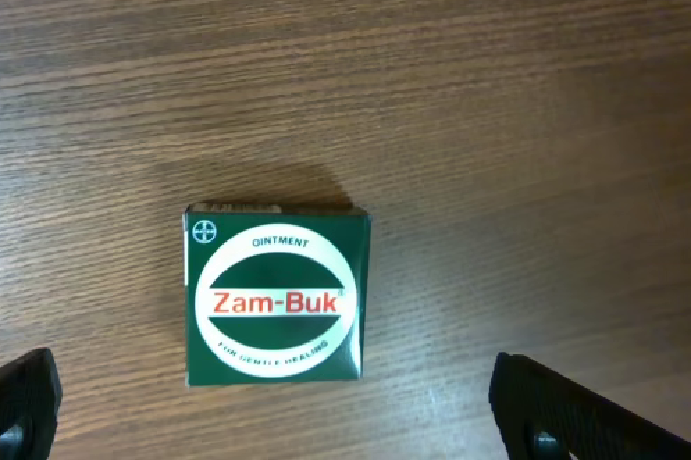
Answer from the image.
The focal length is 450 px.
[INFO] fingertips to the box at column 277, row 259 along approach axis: 6 cm.
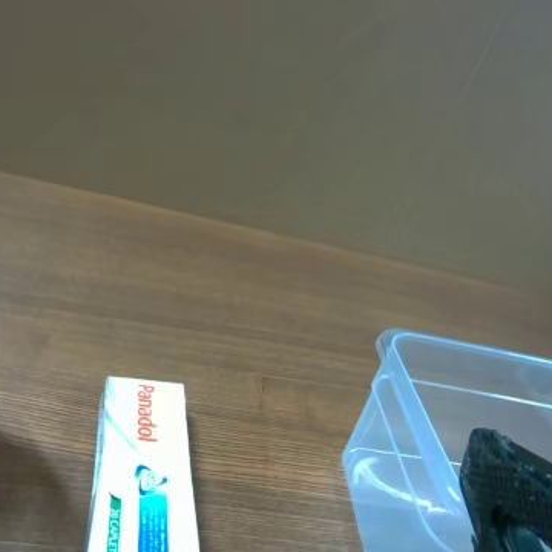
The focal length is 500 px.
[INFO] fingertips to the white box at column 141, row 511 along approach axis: 9 cm.
